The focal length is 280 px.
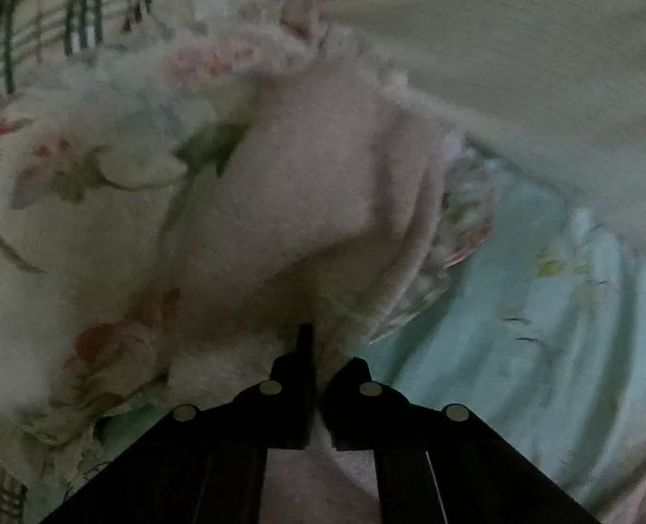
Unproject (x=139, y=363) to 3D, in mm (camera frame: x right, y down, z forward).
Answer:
(-81, 45, 100)

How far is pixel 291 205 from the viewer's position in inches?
4.59

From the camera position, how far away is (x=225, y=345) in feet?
0.357

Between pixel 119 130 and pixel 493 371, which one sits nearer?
pixel 119 130

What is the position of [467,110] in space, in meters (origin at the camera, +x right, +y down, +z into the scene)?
(0.110, -0.114, 0.172)

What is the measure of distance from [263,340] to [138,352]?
58mm

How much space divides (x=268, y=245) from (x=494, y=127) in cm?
18.7

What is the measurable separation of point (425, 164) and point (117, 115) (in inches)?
5.61

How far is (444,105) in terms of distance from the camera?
0.581ft

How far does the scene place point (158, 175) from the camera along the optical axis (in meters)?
0.093

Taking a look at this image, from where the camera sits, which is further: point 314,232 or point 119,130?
point 314,232

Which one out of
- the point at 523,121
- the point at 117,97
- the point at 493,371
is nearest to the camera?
the point at 117,97

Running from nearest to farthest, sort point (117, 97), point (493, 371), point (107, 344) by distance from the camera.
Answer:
point (117, 97)
point (107, 344)
point (493, 371)

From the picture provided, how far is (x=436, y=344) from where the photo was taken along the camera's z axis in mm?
132

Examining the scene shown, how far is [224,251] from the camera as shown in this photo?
109 millimetres

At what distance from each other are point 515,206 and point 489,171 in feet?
0.106

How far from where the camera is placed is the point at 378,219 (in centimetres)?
12.6

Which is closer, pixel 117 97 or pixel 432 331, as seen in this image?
pixel 117 97

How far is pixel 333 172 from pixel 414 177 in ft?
0.137

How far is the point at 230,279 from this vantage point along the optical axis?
110 millimetres

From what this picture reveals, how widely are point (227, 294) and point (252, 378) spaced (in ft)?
0.123

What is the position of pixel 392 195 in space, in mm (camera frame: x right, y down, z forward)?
(33, -31, 128)

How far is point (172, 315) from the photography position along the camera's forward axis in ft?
0.349
